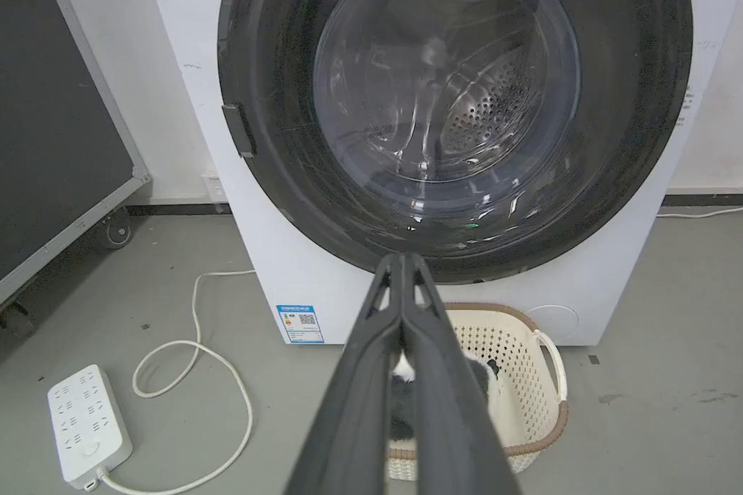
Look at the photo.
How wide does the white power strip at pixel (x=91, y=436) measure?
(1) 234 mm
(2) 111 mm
2

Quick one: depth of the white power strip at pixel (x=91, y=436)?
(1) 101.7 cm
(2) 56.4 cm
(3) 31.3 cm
2

